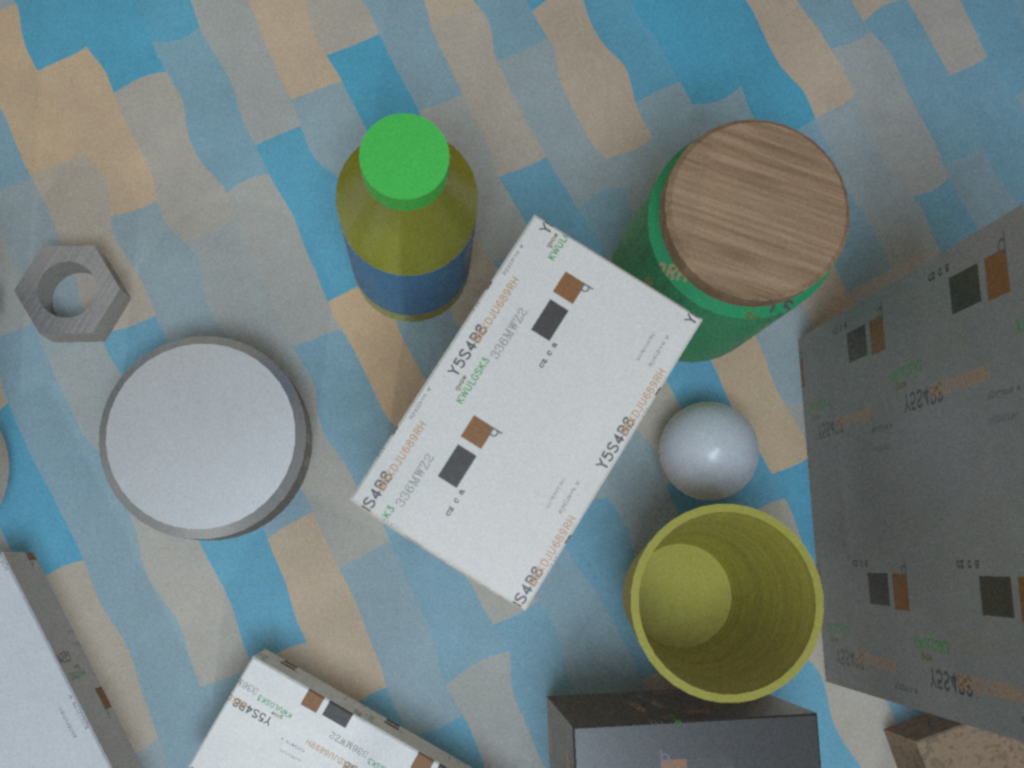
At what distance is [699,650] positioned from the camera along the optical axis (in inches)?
20.06

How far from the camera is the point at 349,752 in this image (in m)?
0.469

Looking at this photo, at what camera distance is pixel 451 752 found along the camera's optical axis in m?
0.509

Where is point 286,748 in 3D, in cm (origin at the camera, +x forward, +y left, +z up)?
(46.8, 8.9, -14.4)

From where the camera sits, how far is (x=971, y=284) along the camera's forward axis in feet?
1.219

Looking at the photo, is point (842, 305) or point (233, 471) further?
point (842, 305)

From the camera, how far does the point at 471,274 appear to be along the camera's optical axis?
1.774 feet

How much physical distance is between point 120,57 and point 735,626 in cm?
37.8

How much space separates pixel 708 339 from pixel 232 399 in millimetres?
198

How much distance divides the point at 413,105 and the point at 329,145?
0.143 feet

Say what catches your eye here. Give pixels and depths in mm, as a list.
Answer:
- nut (49, 277): 515 mm
- can (205, 439): 487 mm

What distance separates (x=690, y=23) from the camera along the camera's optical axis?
0.566 meters

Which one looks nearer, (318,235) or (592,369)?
(592,369)

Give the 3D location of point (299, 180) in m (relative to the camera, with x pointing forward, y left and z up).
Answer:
(0.542, 0.097, 0.093)

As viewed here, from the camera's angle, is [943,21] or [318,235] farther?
[943,21]

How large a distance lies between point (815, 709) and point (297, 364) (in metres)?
0.276

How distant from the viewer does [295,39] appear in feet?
1.810

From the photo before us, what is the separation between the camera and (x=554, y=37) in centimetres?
56.1
